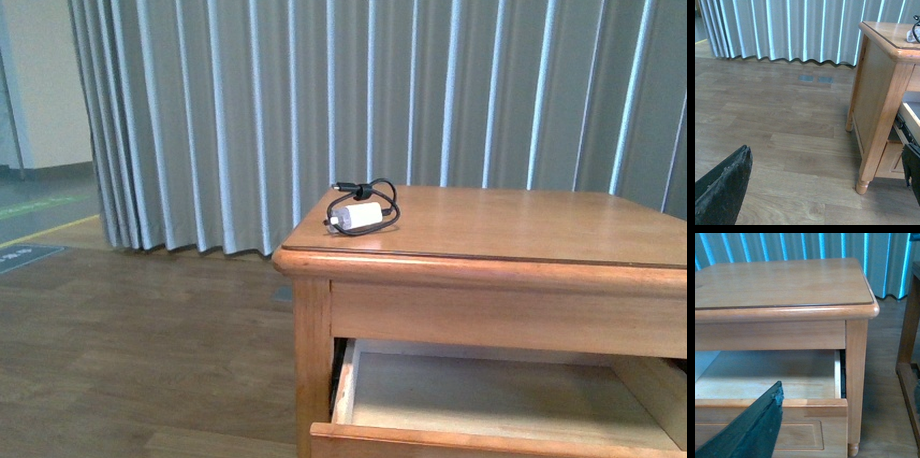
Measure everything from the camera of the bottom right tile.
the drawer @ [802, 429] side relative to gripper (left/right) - left
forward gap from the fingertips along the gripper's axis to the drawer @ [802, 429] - 0.119m
